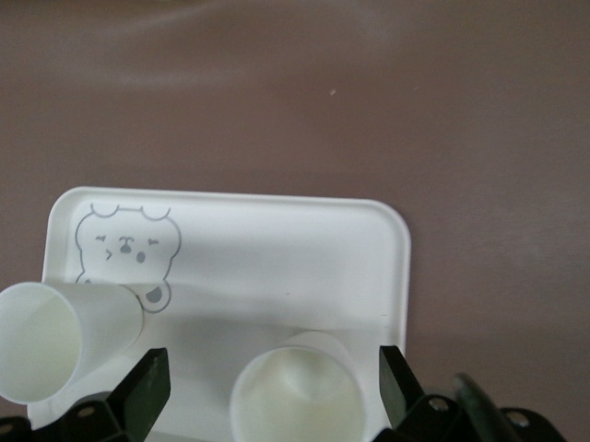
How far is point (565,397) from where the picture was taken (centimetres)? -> 24 centimetres
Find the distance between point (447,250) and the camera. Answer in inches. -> 10 inches
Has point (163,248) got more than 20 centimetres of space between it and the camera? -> yes
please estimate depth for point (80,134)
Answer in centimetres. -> 33 centimetres
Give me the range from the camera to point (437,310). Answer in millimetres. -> 263 millimetres
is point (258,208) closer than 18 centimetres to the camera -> no
